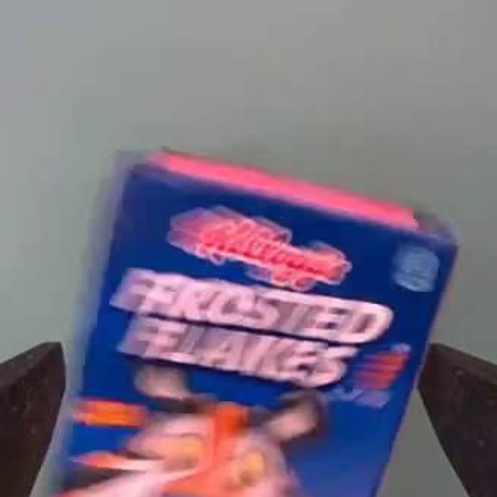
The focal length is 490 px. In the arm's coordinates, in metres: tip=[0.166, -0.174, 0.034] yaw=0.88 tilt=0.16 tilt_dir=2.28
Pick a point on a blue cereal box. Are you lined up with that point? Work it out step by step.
Blue cereal box: at (277, 274)
Going straight down, the gripper lands at: (244, 364)
Error right in the picture: about 0.004 m
Error up in the picture: about 0.022 m
Picture right, in the arm's axes = (cos(yaw), sin(yaw)) = (cos(0.88), sin(0.88)) = (0.637, 0.771)
Picture up, in the arm's axes = (-sin(yaw), cos(yaw)) = (-0.771, 0.637)
Move = error right * picture right + error up * picture up = 0.004 * (0.637, 0.771) + 0.022 * (-0.771, 0.637) = (-0.014, 0.017) m
Goal = tip + move = (0.166, -0.174) + (-0.014, 0.017) = (0.152, -0.157) m
Length of the move = sqrt((-0.014)^2 + 0.017^2) = 0.022 m
Lined up (within 0.02 m)? 0.022 >= 0.02, so no
